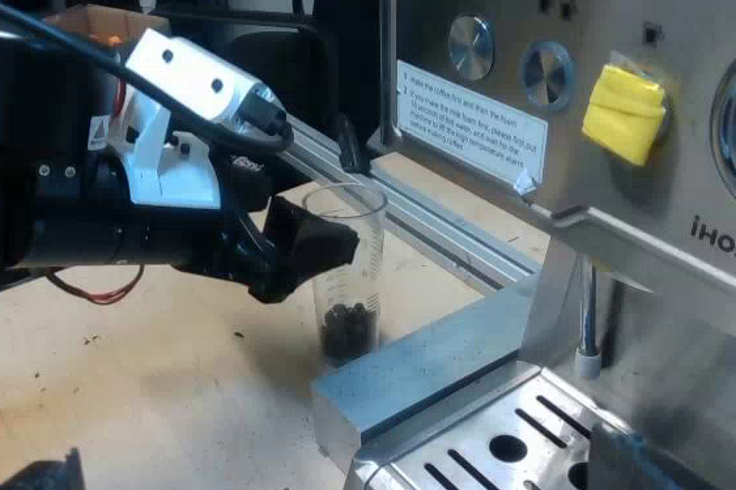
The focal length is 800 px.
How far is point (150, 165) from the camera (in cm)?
37.4
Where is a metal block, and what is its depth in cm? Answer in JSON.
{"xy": [421, 373], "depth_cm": 45.9}
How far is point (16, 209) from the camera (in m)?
0.345
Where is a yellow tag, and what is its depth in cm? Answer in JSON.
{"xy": [625, 106], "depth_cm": 20.2}
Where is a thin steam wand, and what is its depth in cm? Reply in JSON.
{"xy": [587, 307], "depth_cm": 39.4}
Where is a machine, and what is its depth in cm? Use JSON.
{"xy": [528, 131], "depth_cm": 24.0}
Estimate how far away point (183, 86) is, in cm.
35.3
